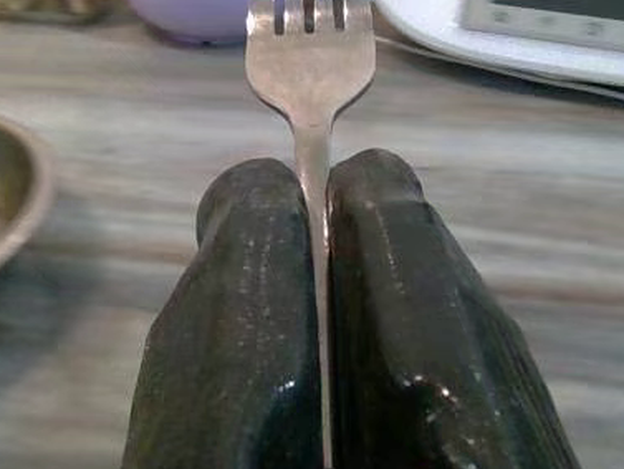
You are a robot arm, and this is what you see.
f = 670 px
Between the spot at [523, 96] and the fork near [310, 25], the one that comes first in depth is the fork near [310, 25].
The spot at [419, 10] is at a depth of fifteen inches.
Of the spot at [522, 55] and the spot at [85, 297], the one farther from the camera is the spot at [522, 55].
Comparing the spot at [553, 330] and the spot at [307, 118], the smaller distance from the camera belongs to the spot at [307, 118].
